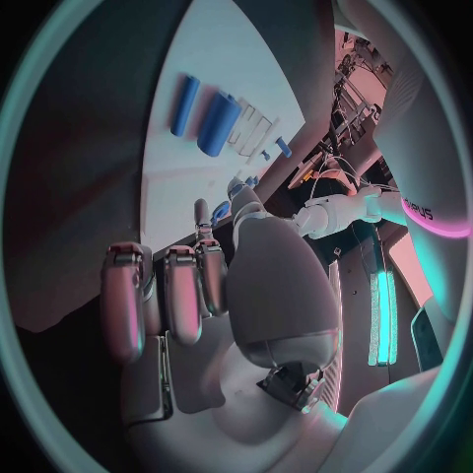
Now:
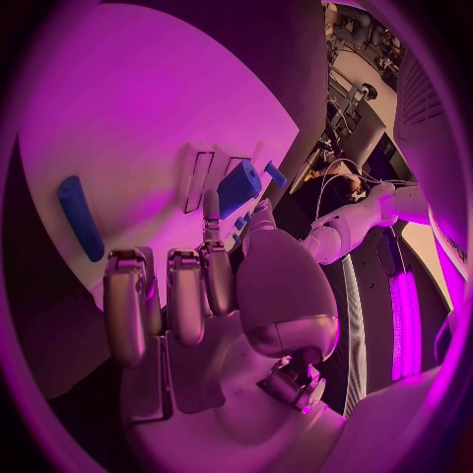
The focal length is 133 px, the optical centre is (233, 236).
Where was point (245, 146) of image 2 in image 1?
[268, 116]
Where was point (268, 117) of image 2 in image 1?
[285, 103]
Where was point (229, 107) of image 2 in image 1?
[266, 88]
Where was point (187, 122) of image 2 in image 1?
[246, 86]
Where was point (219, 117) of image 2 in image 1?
[260, 91]
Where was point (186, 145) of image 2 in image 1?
[241, 98]
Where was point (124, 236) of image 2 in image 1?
[188, 137]
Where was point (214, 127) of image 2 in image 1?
[256, 95]
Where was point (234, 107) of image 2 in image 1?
[269, 89]
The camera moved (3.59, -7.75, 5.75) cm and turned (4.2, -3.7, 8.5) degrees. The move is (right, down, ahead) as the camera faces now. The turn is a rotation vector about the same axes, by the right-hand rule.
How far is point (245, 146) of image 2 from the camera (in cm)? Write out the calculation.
In image 1: (268, 116)
Lens distortion: too large to triangulate
Depth by eye: about 14.7 cm
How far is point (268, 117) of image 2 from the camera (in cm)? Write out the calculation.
In image 1: (285, 103)
Lens distortion: too large to triangulate
Depth by eye: about 14.0 cm
